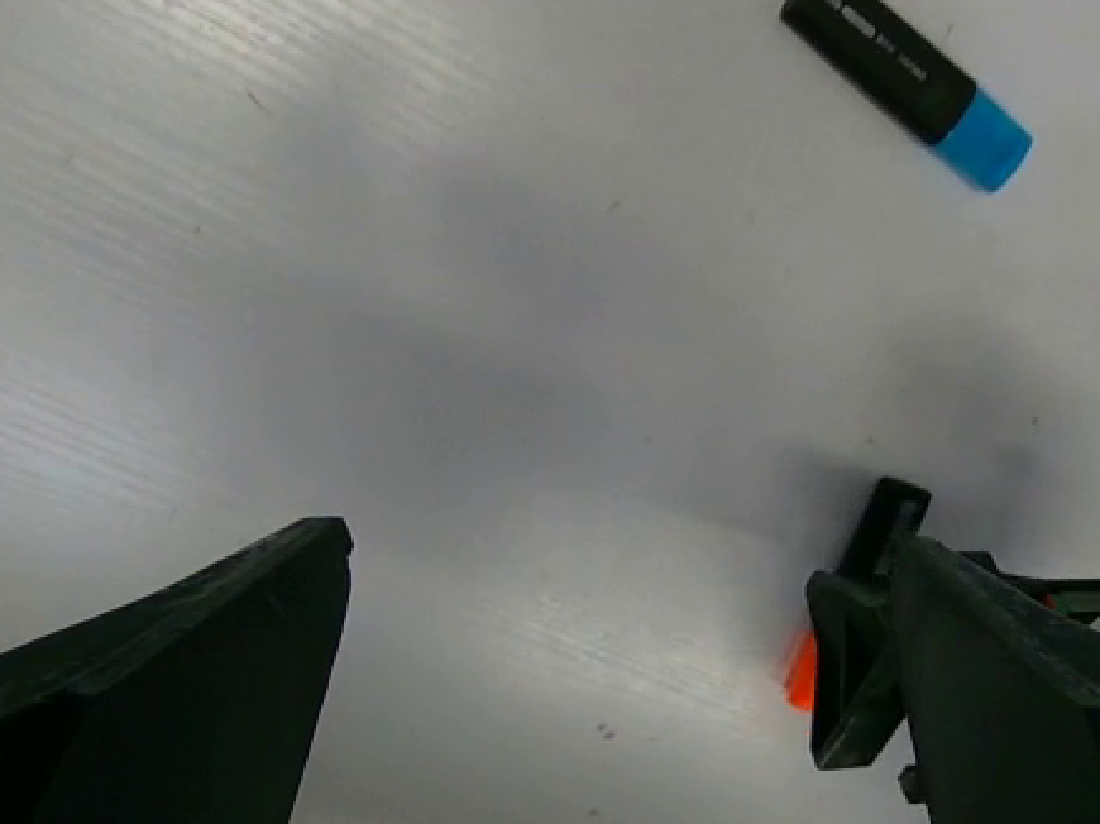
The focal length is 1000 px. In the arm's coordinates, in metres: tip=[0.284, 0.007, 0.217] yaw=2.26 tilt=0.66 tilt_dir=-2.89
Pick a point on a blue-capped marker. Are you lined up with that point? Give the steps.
Blue-capped marker: at (835, 11)
Spot straight below the gripper: (447, 319)
Error right in the picture ≈ 0.130 m
Error up in the picture ≈ 0.101 m
Picture right, in the arm's axes = (cos(yaw), sin(yaw)) = (cos(2.26), sin(2.26)) = (-0.636, 0.772)
Picture up, in the arm's axes = (-sin(yaw), cos(yaw)) = (-0.772, -0.636)
Move = error right · picture right + error up · picture up = 0.130 · (-0.636, 0.772) + 0.101 · (-0.772, -0.636) = (-0.161, 0.036) m
Goal = tip + move = (0.284, 0.007) + (-0.161, 0.036) = (0.123, 0.043) m
Distance to move = √((-0.161)² + 0.036²) = 0.165 m
Lined up (within 0.02 m)? 0.165 ≥ 0.02, so no
